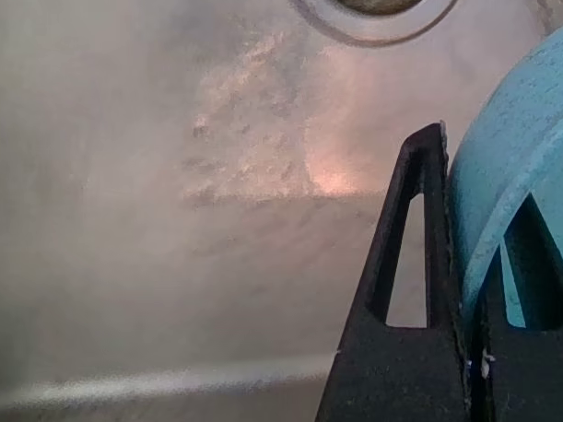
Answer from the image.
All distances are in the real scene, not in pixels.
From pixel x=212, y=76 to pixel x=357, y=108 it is 8.3 cm.
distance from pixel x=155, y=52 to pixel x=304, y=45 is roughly 7.8 cm
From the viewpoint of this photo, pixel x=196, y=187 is 35.0 cm away.
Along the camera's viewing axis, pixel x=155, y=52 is 32.6 cm out.
